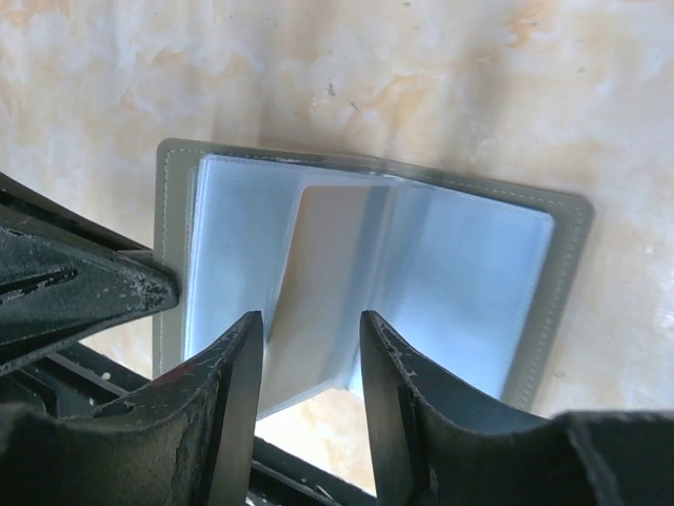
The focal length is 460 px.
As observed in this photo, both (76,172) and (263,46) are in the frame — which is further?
(76,172)

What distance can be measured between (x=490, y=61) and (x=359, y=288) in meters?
0.094

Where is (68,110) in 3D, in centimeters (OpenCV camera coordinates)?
(-14.7, -7.8, 24.4)

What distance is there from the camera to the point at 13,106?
0.263m

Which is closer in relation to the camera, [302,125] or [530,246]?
[530,246]

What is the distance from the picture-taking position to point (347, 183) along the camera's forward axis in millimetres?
155

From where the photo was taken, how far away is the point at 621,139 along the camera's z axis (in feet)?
0.478

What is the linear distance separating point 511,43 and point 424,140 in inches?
1.64

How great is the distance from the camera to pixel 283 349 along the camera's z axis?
16.2 cm

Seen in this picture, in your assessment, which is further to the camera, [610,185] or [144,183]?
[144,183]

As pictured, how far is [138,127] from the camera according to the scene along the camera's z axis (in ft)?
0.743

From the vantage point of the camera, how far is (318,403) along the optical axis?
219mm

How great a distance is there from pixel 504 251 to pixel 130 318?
0.137 meters

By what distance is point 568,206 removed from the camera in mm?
156

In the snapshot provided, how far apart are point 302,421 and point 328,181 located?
0.133m

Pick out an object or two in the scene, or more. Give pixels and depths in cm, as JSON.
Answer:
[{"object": "pale card", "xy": [324, 274], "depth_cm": 16.4}]

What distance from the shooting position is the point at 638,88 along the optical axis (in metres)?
0.141

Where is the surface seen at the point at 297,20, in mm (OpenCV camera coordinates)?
(-16, -92, 180)
